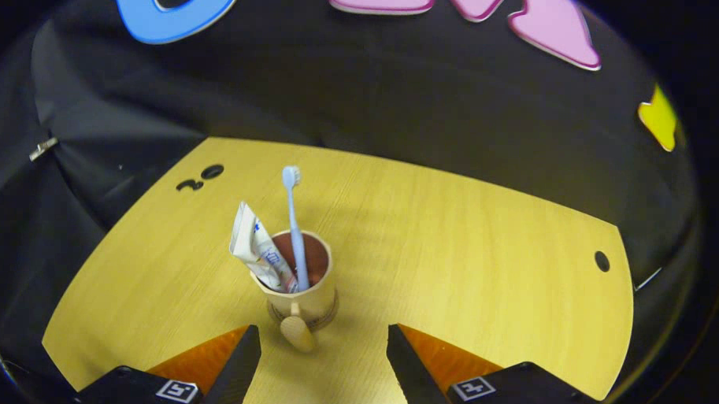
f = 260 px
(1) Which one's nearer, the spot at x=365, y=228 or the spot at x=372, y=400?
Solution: The spot at x=372, y=400.
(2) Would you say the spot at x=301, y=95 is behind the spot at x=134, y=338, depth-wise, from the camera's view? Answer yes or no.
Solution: Yes.
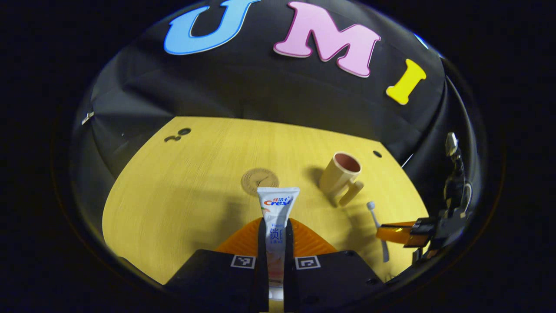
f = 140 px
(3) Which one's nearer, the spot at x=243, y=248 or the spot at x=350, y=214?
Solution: The spot at x=243, y=248.
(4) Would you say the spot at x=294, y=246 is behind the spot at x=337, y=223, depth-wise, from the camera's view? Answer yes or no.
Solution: No.
